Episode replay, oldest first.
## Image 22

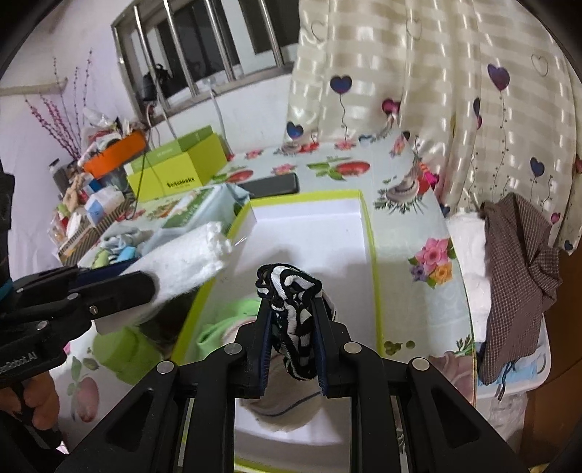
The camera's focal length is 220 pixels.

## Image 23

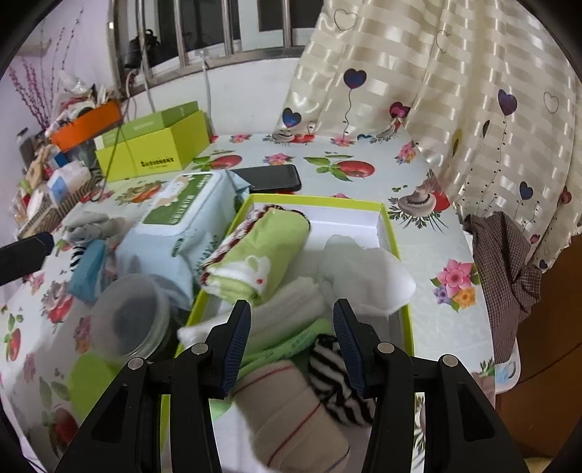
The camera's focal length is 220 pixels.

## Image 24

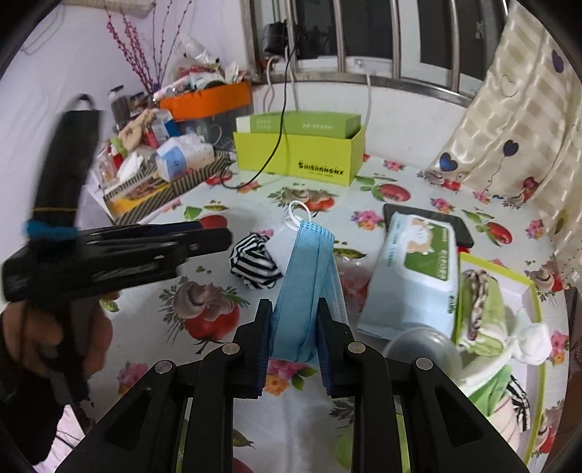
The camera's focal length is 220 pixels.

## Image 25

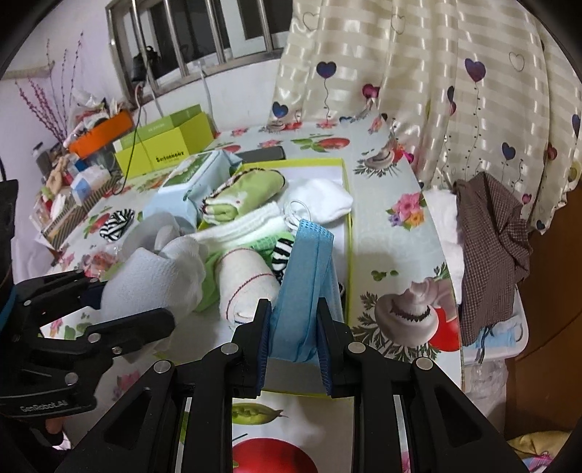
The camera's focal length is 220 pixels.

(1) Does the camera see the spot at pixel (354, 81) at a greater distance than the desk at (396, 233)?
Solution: yes
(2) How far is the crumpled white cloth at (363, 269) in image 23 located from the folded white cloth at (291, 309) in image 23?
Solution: 5.5 centimetres
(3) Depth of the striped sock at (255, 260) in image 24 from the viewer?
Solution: 26.0 centimetres
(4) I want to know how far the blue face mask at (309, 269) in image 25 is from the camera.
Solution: 12.6 centimetres
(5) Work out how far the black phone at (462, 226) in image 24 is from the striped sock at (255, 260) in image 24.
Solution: 33.6 centimetres
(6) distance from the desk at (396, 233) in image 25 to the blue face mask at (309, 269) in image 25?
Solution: 13.3 centimetres
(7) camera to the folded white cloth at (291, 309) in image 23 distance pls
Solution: 14.1 centimetres
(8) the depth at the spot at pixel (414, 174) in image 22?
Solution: 25.8 centimetres
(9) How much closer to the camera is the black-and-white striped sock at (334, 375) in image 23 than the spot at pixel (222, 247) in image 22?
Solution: 2.5 centimetres
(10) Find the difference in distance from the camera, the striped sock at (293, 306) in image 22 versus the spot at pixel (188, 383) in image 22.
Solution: 4.6 centimetres
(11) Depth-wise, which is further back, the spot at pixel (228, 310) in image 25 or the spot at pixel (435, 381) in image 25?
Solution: the spot at pixel (228, 310) in image 25
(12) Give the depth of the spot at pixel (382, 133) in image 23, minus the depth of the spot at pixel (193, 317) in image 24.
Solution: 18.6 centimetres
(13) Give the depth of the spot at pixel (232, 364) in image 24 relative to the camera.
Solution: 7.1 centimetres
